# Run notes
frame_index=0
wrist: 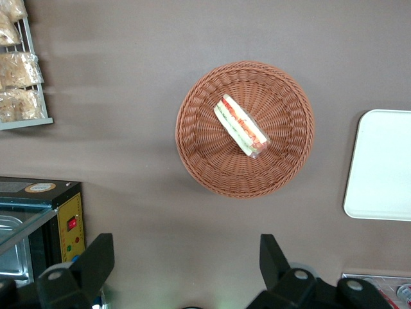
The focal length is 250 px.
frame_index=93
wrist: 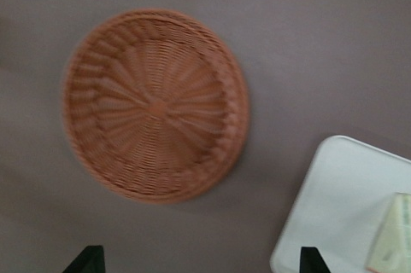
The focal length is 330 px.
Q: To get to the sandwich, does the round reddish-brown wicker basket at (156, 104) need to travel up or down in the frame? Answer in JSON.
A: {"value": "down"}
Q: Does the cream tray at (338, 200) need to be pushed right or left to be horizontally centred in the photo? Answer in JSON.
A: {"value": "left"}
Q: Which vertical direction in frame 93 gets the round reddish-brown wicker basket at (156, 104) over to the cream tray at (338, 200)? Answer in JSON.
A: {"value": "down"}
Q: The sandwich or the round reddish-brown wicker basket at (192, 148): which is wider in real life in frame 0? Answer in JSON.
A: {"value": "round reddish-brown wicker basket"}
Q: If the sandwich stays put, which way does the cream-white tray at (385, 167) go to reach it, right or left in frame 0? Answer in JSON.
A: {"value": "left"}
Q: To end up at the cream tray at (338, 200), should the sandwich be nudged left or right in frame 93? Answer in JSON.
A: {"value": "left"}
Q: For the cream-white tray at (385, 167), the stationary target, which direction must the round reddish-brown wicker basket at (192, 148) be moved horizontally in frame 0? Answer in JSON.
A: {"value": "right"}
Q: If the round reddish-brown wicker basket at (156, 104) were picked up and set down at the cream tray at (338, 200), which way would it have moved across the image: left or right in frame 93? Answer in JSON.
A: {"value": "right"}
